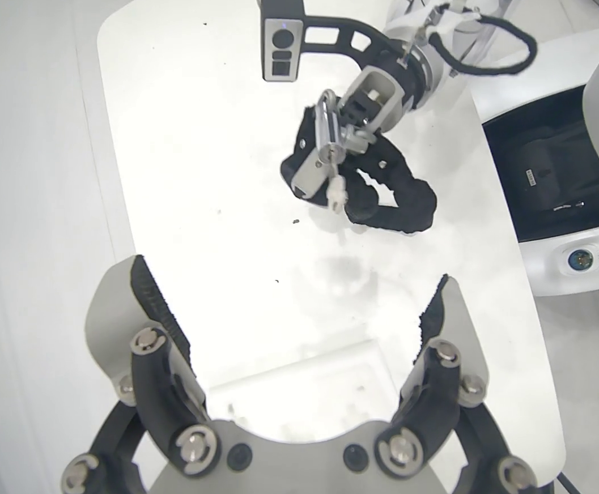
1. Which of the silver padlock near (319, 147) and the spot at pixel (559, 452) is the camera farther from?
spot at pixel (559, 452)
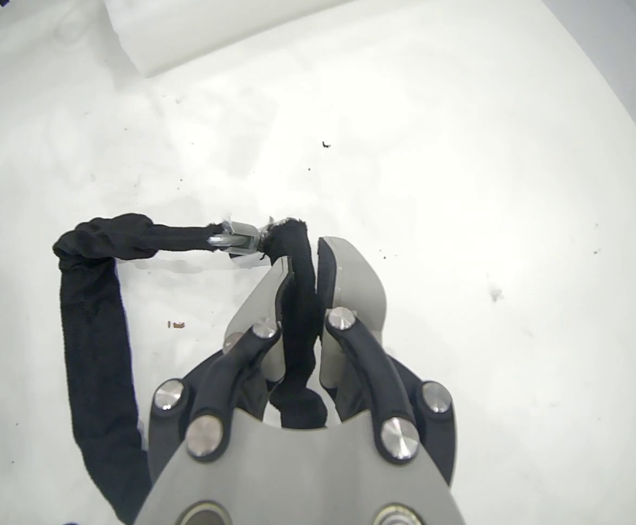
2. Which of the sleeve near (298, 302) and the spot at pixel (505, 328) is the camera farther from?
spot at pixel (505, 328)
